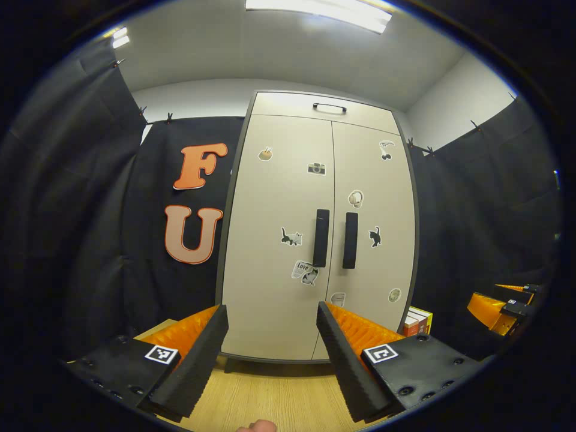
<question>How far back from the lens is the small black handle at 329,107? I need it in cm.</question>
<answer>58</answer>
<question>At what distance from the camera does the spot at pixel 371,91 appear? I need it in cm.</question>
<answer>160</answer>
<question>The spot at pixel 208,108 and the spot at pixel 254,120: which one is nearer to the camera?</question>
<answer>spot at pixel 254,120</answer>
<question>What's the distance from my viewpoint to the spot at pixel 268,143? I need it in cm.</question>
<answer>53</answer>
